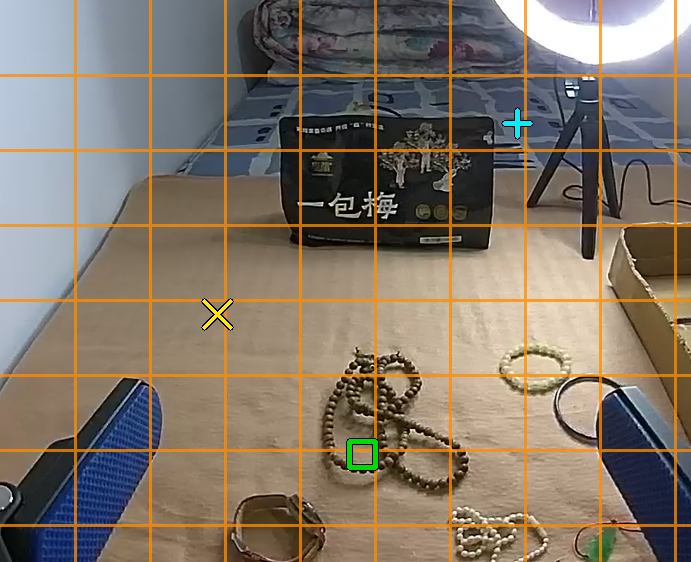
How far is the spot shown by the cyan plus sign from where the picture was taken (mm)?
About 981 mm.
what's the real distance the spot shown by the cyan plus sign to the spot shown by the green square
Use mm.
About 815 mm.
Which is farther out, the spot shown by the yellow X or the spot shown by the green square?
The spot shown by the yellow X.
